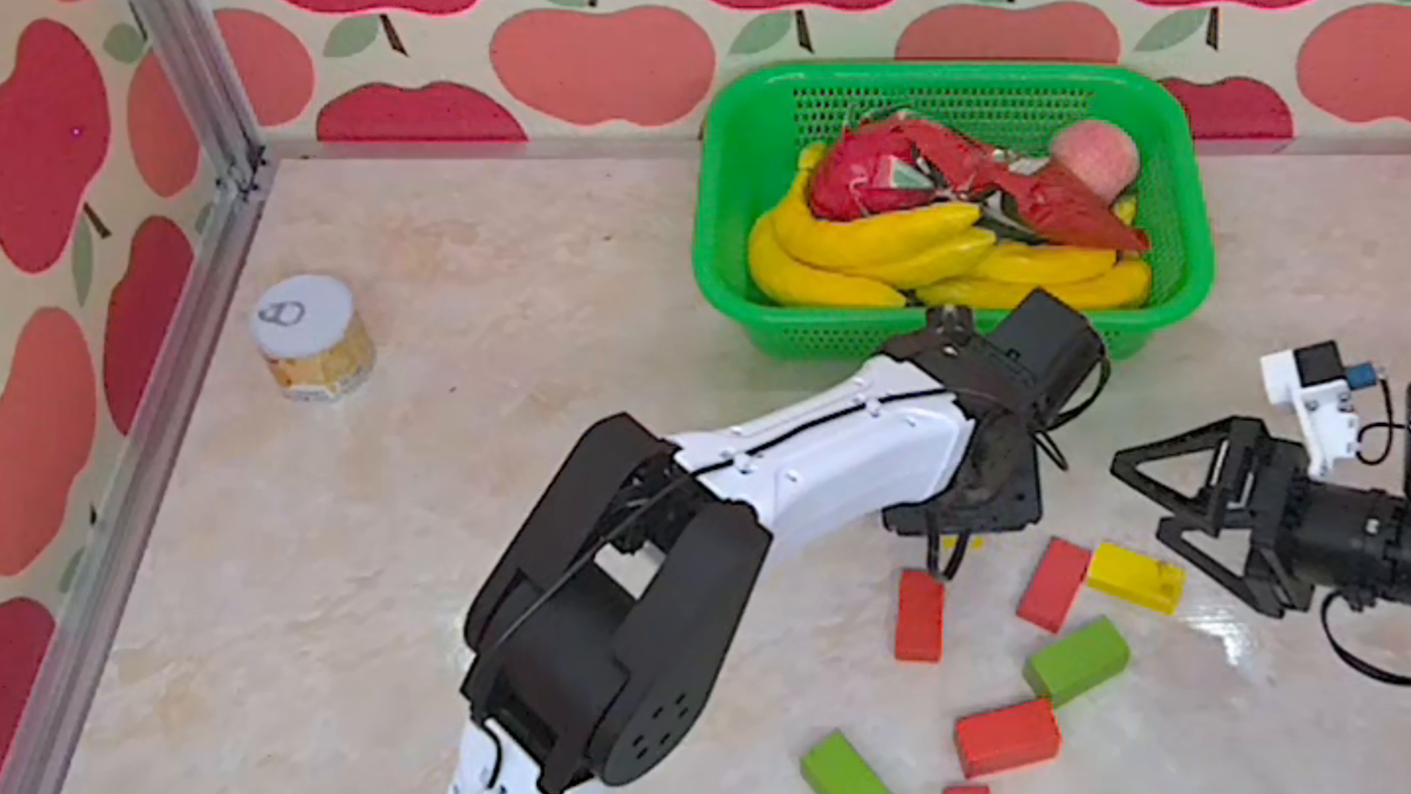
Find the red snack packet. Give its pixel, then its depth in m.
(871, 166), 1.104 m
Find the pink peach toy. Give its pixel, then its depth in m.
(1103, 152), 1.138 m
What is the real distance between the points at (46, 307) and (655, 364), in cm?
42.2
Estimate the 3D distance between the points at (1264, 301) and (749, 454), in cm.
63.6
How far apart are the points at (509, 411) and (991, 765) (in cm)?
43.4
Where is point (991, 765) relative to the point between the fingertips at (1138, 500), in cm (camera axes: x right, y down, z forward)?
-8.5, 17.0, 3.2
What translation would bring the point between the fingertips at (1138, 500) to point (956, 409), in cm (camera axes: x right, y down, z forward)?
-12.1, -6.7, -14.3
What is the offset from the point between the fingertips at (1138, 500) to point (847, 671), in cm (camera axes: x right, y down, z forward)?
-17.4, 12.3, 7.7
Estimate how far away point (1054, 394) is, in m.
0.833
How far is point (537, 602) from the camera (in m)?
0.593
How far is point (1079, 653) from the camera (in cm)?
92.7
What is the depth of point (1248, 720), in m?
0.918
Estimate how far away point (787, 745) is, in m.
0.906
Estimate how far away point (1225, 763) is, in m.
0.902
